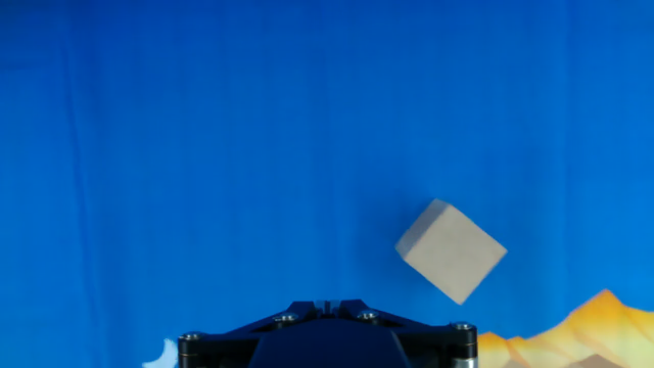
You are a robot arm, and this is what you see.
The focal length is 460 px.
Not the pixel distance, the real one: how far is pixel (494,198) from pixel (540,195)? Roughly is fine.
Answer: My estimate is 42 mm.
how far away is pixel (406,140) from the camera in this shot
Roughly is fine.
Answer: Pixel (406,140) sits about 425 mm away.
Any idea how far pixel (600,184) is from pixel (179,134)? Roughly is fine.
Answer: Estimated: 390 mm.
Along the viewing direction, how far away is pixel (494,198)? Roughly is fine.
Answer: Close to 426 mm.
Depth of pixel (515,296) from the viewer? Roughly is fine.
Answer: About 431 mm from the camera.
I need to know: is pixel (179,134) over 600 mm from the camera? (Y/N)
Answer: N
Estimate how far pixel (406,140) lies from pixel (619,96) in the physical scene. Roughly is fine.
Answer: The distance is about 196 mm.
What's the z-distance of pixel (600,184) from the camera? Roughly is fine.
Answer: Estimated at 423 mm.
